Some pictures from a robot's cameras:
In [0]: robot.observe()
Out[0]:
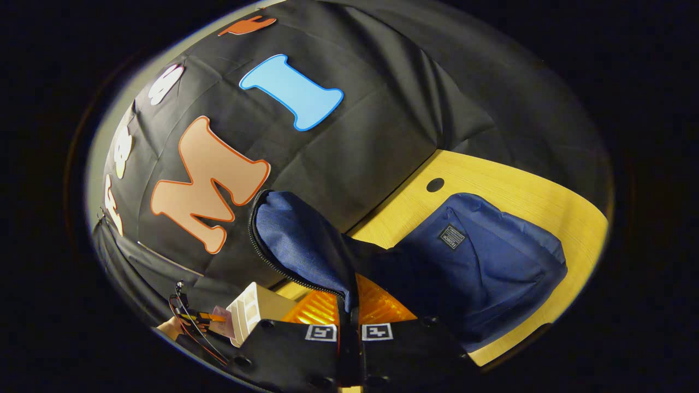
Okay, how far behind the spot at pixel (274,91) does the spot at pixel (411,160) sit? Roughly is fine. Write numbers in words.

Seven inches.

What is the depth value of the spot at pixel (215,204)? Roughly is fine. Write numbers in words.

Fifteen inches.

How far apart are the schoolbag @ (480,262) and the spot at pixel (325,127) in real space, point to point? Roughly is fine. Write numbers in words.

Nineteen inches.

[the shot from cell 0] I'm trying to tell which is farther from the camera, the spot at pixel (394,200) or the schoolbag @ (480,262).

The spot at pixel (394,200).

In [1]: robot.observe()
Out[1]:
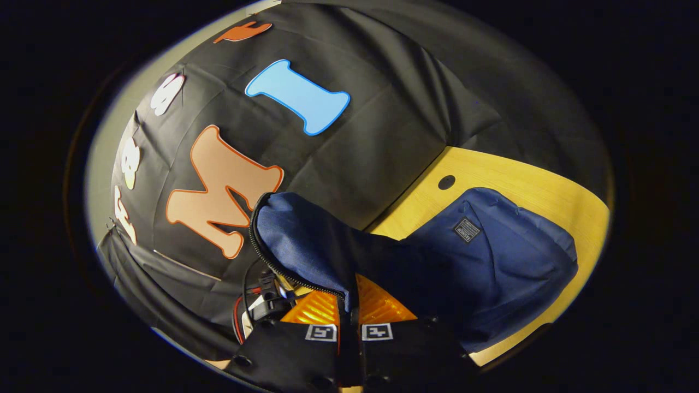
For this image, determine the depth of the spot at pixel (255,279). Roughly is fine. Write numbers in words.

Twenty-one inches.

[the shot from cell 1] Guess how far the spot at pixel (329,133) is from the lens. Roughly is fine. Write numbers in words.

Seventeen inches.

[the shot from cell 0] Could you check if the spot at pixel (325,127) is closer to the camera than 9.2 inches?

No.

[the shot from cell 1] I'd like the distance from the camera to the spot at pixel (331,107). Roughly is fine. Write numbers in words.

Sixteen inches.

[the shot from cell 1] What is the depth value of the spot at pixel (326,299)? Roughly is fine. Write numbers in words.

Four inches.

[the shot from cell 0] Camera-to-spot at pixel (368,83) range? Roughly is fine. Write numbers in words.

Fifteen inches.

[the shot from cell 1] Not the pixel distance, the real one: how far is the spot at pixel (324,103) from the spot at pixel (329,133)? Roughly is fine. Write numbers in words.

Four inches.

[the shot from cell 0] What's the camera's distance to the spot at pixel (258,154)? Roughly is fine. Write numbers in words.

Fifteen inches.

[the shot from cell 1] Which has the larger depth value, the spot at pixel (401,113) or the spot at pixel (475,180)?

The spot at pixel (401,113).

